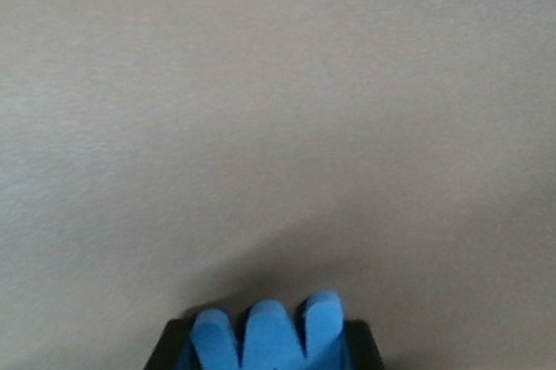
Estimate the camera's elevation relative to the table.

The camera is at 14.9 cm.

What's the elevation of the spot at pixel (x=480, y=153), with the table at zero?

It's 0.0 cm up.

